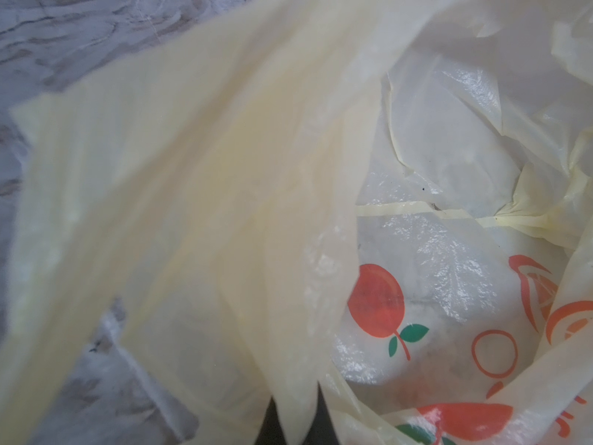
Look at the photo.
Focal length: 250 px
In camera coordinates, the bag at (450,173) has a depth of 21 cm.
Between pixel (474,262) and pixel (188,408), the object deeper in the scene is pixel (474,262).
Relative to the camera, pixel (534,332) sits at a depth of 17 cm.
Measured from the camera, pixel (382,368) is 15 cm away.
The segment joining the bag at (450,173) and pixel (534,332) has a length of 12 cm.
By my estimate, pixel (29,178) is 14 cm from the camera.
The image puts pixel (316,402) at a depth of 7 cm.
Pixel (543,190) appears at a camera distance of 20 cm.
